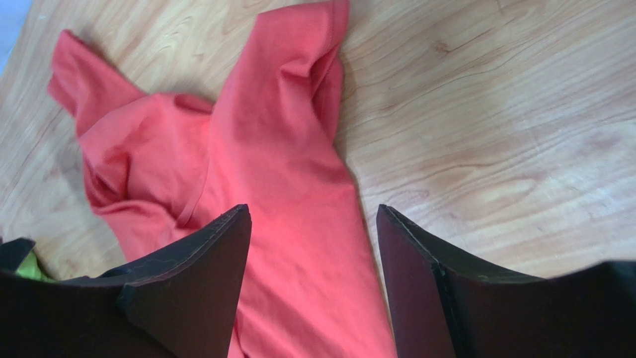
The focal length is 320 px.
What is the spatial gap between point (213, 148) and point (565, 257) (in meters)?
0.22

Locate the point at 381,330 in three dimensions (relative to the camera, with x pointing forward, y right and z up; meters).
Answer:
(0.221, 0.047, -0.106)

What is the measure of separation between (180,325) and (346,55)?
162 millimetres

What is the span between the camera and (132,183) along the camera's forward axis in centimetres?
31.4

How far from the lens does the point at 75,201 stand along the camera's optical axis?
381 millimetres

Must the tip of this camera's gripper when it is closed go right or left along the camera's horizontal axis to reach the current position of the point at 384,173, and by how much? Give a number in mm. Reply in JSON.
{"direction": "right", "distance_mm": 43}

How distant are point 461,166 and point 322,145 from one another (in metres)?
0.08

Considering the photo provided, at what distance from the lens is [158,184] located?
11.70 inches

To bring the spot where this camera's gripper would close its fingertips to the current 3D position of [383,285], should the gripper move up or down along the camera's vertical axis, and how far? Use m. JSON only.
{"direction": "down", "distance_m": 0.054}

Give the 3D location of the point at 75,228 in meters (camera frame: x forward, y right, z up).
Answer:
(0.398, -0.299, -0.063)

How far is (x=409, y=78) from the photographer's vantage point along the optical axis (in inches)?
6.83

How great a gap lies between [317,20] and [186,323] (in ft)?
0.47

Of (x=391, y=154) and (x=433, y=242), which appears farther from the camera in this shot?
(x=391, y=154)

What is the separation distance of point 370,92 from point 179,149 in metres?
0.17

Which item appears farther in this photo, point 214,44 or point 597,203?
point 214,44

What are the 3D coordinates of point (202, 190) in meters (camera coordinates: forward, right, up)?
(0.271, -0.094, -0.010)

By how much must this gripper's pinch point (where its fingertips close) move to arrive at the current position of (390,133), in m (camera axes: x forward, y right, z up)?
(0.036, 0.045, 0.043)

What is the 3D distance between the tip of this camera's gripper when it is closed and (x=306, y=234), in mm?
85

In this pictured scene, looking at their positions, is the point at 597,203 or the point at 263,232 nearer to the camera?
the point at 597,203

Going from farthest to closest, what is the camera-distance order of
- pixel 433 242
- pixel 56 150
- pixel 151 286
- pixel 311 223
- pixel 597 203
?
pixel 56 150
pixel 311 223
pixel 597 203
pixel 433 242
pixel 151 286

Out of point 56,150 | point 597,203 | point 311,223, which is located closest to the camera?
point 597,203

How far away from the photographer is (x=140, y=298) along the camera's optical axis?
5.8 cm

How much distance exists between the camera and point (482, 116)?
161mm

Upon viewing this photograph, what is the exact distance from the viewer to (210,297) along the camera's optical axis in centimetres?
9.5

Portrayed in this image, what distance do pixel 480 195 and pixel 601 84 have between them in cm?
7.0

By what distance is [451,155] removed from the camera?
17.3 cm

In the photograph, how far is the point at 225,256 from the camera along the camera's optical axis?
111mm
